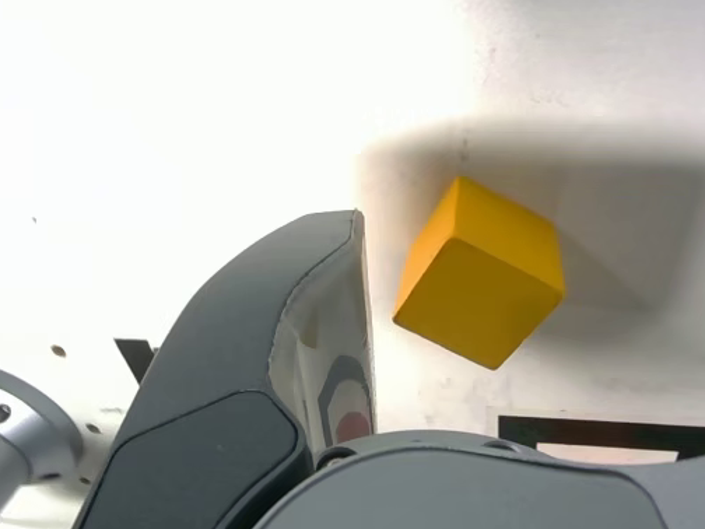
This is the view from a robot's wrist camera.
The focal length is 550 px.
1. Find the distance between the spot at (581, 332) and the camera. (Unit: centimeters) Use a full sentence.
From the lens, the spot at (581, 332) is about 21.7 cm away.
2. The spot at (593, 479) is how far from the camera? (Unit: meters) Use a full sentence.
From the viewpoint of this photo, the spot at (593, 479) is 0.057 m away.
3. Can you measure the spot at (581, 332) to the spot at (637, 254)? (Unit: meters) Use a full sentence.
distance from the spot at (581, 332) to the spot at (637, 254) is roughly 0.041 m
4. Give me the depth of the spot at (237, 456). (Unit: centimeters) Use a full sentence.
Along the camera's viewing axis, the spot at (237, 456) is 6.8 cm out.
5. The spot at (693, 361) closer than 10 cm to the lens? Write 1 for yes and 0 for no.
0
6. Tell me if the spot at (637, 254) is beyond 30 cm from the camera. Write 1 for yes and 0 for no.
0
